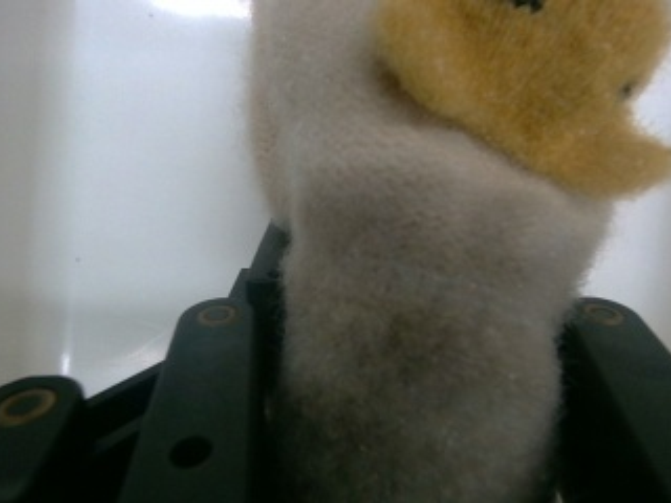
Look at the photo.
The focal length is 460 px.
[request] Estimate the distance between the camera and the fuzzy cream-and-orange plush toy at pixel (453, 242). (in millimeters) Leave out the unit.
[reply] 62
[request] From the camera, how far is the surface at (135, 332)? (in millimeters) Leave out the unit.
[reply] 130
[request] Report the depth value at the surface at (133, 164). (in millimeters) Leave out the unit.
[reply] 127
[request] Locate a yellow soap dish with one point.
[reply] Not in frame.
